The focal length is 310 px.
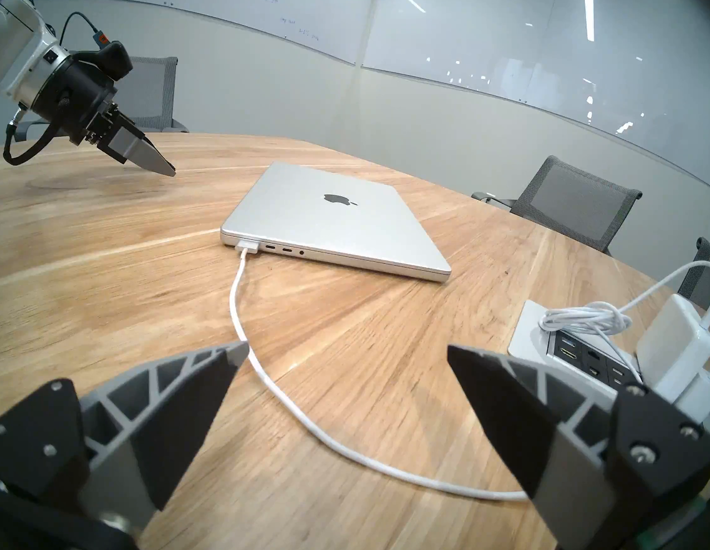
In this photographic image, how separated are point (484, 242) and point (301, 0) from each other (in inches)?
99.18

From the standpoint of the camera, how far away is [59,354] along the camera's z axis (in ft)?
0.428

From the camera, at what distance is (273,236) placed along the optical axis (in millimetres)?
268

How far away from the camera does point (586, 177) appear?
114.4 centimetres

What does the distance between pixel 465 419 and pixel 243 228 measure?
0.744 ft

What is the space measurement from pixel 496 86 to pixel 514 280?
248.4 cm

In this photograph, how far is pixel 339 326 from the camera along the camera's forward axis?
0.212m

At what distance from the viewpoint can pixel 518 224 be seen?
0.647 meters

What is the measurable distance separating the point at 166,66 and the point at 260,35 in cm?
116.1

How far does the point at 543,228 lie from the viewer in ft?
2.243

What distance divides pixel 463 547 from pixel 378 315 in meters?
0.153

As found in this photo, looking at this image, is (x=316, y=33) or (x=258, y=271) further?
(x=316, y=33)

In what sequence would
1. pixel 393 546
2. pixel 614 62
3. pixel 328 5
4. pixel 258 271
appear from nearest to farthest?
1. pixel 393 546
2. pixel 258 271
3. pixel 614 62
4. pixel 328 5

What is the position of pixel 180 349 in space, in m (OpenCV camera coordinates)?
(-0.096, 0.041, 0.160)

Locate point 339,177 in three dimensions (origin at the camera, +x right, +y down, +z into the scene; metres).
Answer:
(-0.027, -0.167, 0.517)

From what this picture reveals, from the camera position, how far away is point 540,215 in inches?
51.27

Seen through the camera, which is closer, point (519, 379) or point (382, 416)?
point (519, 379)

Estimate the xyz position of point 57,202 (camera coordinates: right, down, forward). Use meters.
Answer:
(-0.306, -0.073, 0.257)

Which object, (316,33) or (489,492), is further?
(316,33)

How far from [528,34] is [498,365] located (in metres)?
2.850

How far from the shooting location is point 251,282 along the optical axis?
0.753 feet

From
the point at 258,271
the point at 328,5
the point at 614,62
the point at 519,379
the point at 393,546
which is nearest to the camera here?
the point at 519,379

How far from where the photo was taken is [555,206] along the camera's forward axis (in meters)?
1.251
